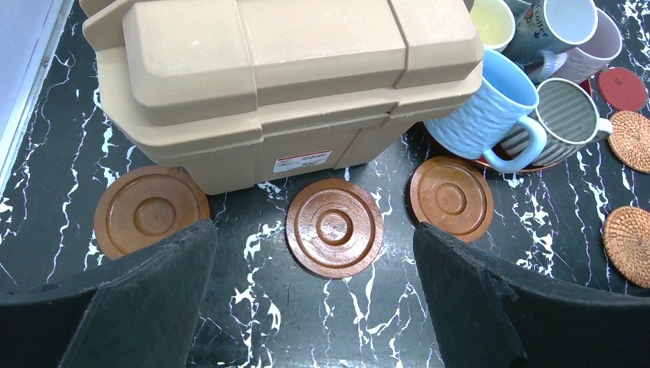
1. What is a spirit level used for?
It is used to check whether a surface is perfectly horizontal or vertical.
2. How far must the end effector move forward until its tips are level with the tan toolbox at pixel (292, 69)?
~7.8 cm
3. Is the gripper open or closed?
It's open
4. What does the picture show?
A tan plastic box sits on a black marble-patterned surface with round brown coasters, a group of mugs and woven mats around it.
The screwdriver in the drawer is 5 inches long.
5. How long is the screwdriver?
5 inches
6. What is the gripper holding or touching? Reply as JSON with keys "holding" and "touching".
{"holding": null, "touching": null}
